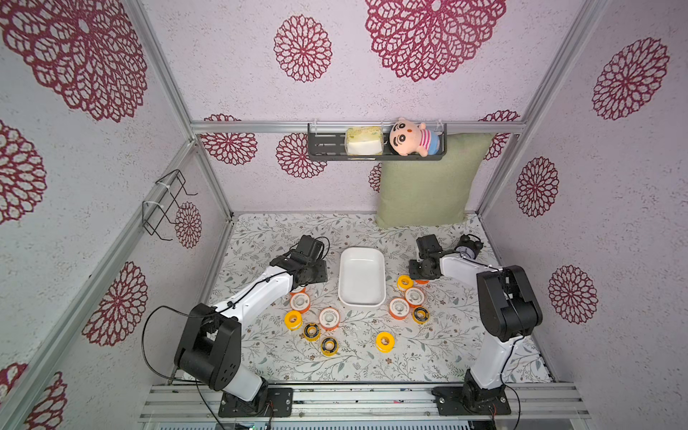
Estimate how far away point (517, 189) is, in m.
1.046
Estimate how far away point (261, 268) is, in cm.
105.0
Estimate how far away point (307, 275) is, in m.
0.679
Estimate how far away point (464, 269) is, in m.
0.636
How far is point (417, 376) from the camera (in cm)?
80.3
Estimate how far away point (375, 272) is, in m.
1.016
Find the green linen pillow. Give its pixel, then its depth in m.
(411, 192), 1.032 m
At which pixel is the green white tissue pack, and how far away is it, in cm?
(360, 141), 92.2 cm
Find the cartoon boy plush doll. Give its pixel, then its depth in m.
(407, 138), 0.858 m
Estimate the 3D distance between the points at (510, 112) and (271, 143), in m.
0.877
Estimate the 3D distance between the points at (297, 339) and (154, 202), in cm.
59.0
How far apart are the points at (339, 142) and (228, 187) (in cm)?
55.1
